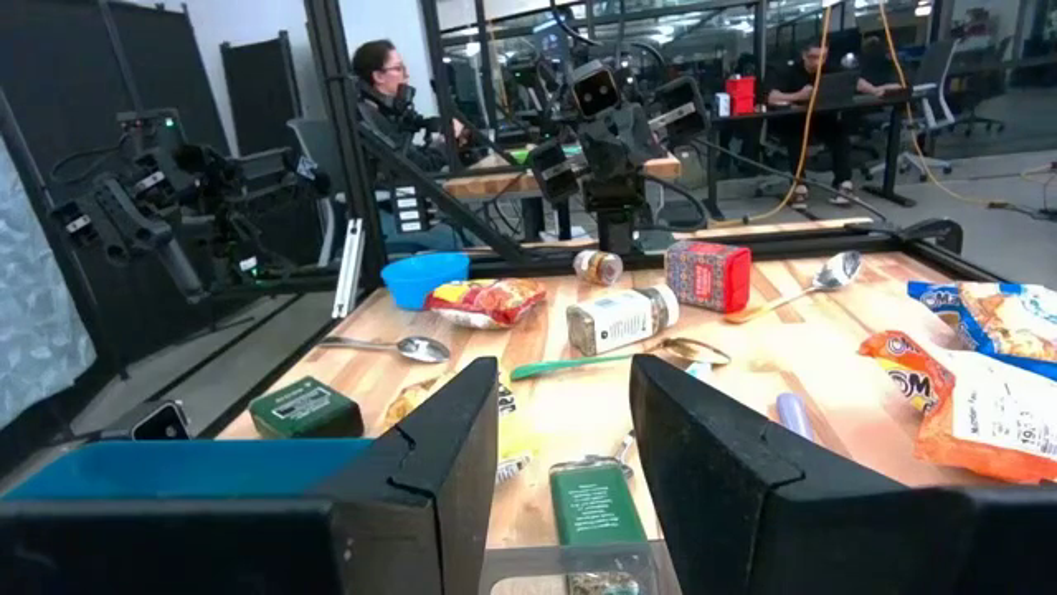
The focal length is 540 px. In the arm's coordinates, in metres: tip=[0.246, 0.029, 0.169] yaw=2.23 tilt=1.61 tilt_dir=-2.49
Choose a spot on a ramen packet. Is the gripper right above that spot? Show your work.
Ramen packet: pixel (988, 422)
Spot straight below the gripper: below the image
Error right in the image ≈ 0.226 m
Error up in the image ≈ 0.159 m
Image right, in the arm's axes = (cos(yaw), sin(yaw)) = (cos(2.23), sin(2.23)) = (-0.612, 0.790)
Image up, in the arm's axes = (-sin(yaw), cos(yaw)) = (-0.790, -0.612)
Move = error right · image right + error up · image up = 0.226 · (-0.612, 0.790) + 0.159 · (-0.790, -0.612) = (-0.264, 0.081) m
Target = tip + move = (0.246, 0.029) + (-0.264, 0.081) = (-0.018, 0.110) m
Length of the move = √((-0.264)² + 0.081²) = 0.276 m
Lined up (within 0.02 m)? 0.276 ≥ 0.02, so no
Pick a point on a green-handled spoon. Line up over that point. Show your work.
Green-handled spoon: pixel (684, 347)
Spot straight below the gripper: below the image
Error right in the image ≈ 0.108 m
Error up in the image ≈ 0.350 m
Image right, in the arm's axes = (cos(yaw), sin(yaw)) = (cos(2.23), sin(2.23)) = (-0.612, 0.790)
Image up, in the arm's axes = (-sin(yaw), cos(yaw)) = (-0.790, -0.612)
Move = error right · image right + error up · image up = 0.108 · (-0.612, 0.790) + 0.350 · (-0.790, -0.612) = (-0.343, -0.129) m
Target = tip + move = (0.246, 0.029) + (-0.343, -0.129) = (-0.097, -0.100) m
Length of the move = √((-0.343)² + (-0.129)²) = 0.366 m
Already lined up (within 0.02 m)? 0.366 ≥ 0.02, so no
